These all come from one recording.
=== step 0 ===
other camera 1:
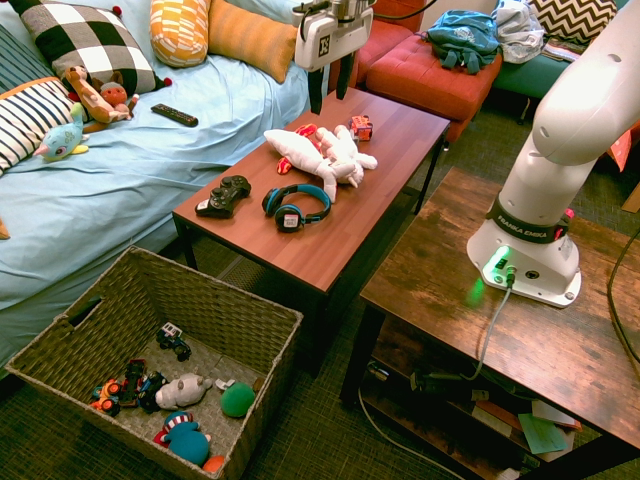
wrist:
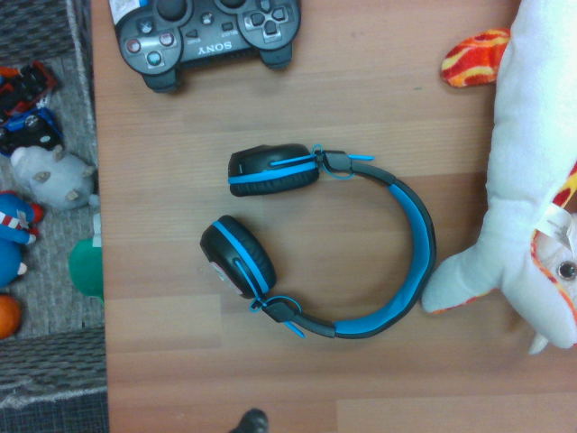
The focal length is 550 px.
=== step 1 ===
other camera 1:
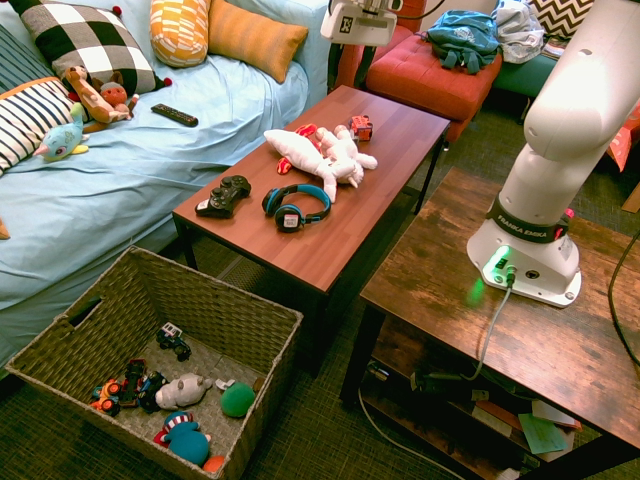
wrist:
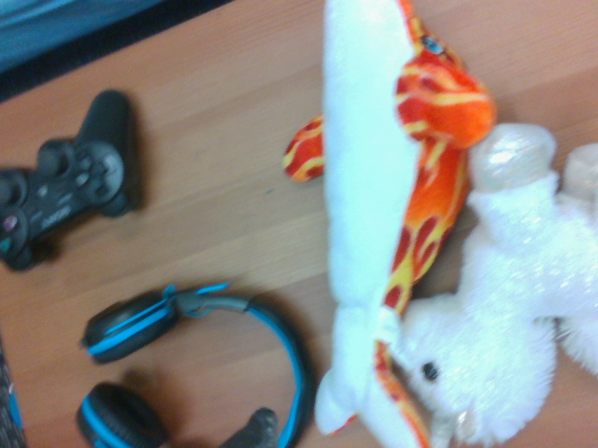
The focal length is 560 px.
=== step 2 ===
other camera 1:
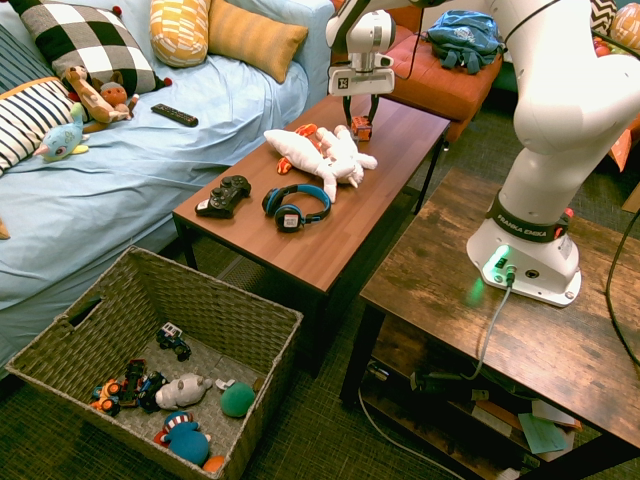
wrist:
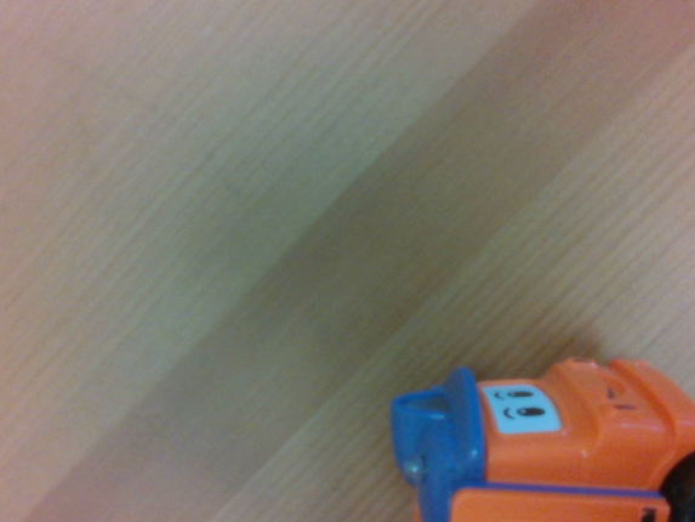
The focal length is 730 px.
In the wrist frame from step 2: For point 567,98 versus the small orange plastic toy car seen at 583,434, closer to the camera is the small orange plastic toy car seen at 583,434.
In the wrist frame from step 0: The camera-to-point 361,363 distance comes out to 43 centimeters.
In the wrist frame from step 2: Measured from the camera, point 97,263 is 15 centimeters away.
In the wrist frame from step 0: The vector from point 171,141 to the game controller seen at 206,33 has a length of 9 centimeters.
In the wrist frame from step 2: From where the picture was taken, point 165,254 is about 15 centimeters away.
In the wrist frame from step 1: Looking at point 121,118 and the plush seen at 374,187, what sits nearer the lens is the plush seen at 374,187.
